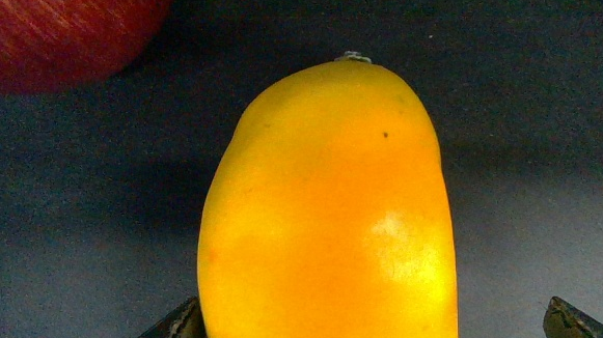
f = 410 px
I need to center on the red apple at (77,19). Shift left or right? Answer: left
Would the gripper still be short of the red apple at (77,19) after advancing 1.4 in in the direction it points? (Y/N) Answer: N.
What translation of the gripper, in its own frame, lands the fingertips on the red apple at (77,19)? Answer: Left by 2.3 in, up by 2.5 in, forward by 0.6 in.
